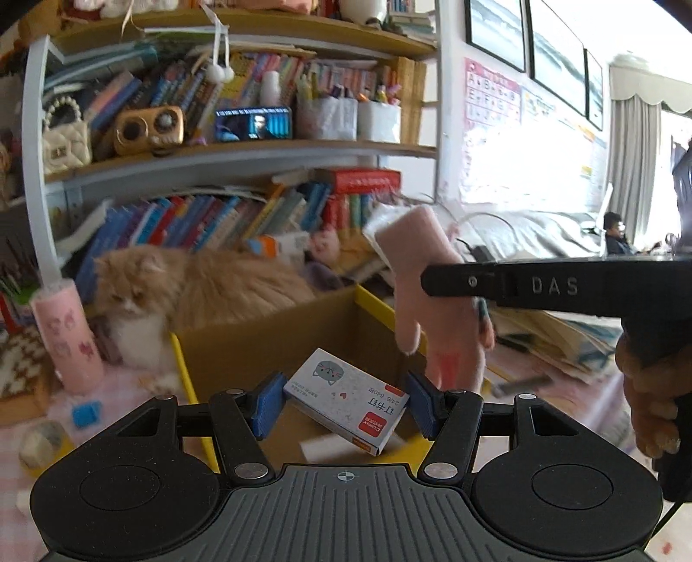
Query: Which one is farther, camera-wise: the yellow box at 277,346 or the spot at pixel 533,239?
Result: the spot at pixel 533,239
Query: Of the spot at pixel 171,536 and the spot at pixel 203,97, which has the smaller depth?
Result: the spot at pixel 171,536
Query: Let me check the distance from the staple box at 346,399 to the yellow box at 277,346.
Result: around 26.4 cm
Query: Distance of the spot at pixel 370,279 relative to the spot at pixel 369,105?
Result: around 39.9 cm
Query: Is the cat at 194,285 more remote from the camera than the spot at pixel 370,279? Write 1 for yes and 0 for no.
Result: 0
